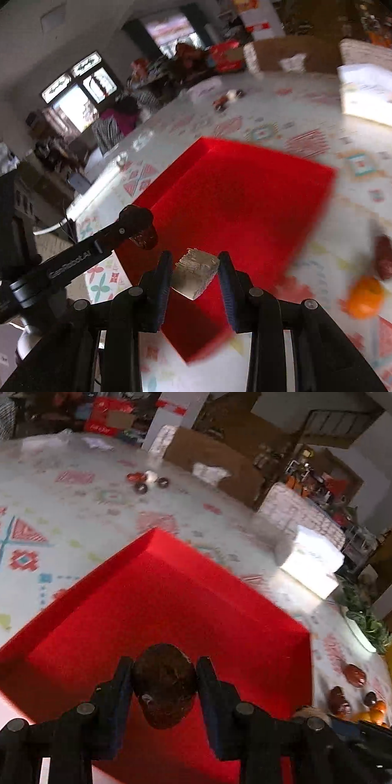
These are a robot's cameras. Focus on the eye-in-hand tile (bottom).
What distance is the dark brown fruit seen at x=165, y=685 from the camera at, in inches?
4.0 inches.
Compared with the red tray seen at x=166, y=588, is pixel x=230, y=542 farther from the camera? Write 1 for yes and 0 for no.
1
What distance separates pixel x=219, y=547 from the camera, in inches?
Depth: 15.5 inches.
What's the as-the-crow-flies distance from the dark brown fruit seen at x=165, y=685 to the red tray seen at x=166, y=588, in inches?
That's roughly 6.2 inches.
